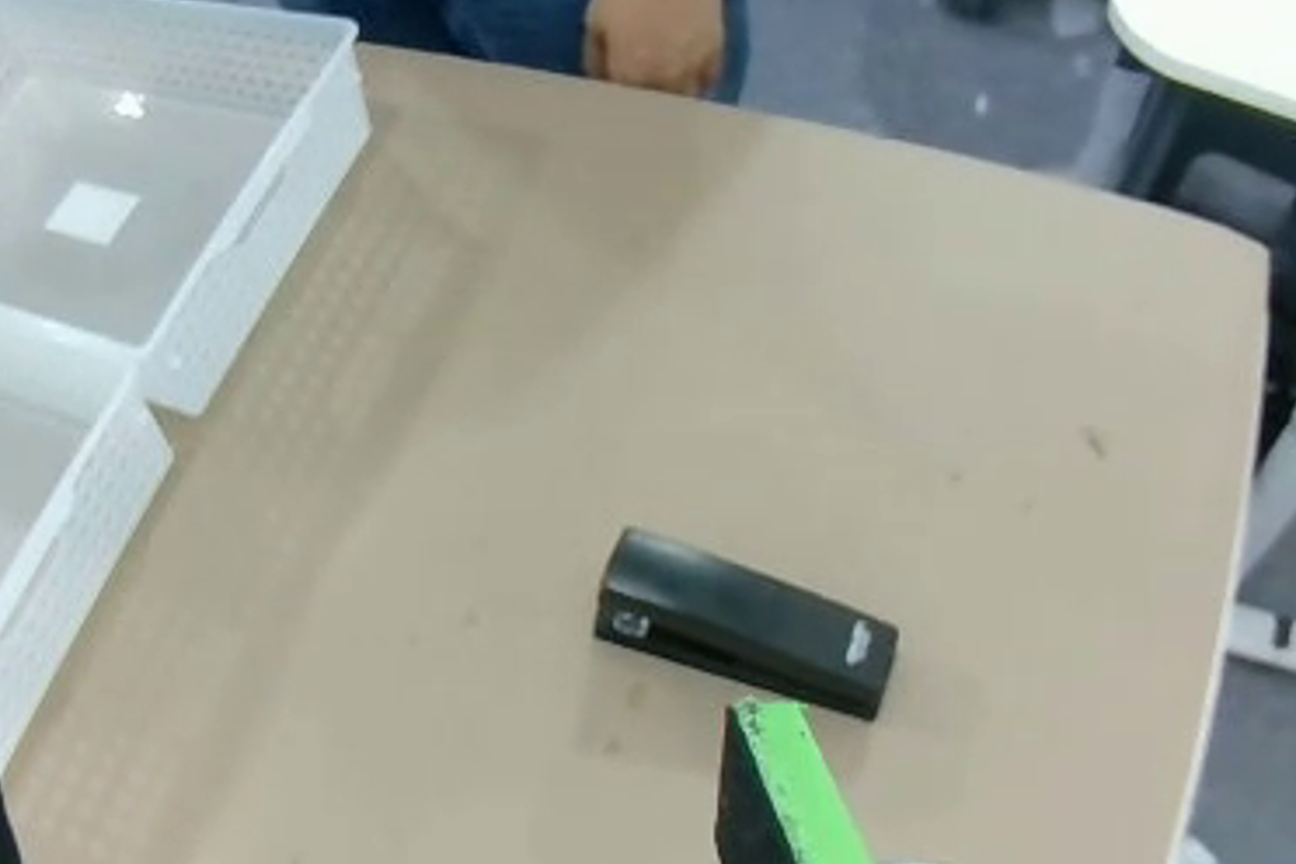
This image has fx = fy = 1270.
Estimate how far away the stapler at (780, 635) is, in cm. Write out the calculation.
Physical size ≈ 11.2 cm
Edge pixels: (605, 580), (891, 670)
Apparent size = √((891 - 605)² + (670 - 580)²) = 300 px
Distance from the camera = focal length × physical size / apparent size = 1270 × 11.2 / 300 = 47.4 cm
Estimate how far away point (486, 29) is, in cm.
83.4
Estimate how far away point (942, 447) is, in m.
0.519
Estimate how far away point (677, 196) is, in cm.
60.9
